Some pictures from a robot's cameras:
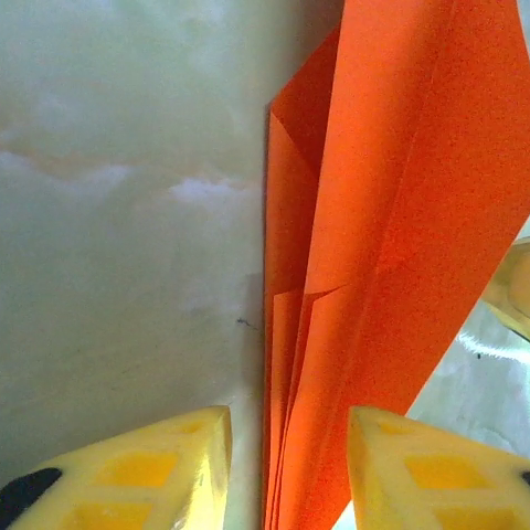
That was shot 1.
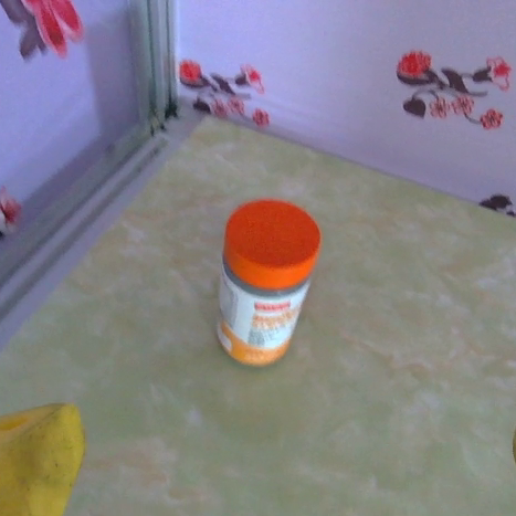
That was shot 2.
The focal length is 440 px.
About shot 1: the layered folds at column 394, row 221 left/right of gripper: right
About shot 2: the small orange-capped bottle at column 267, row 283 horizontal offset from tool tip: left 17 millimetres
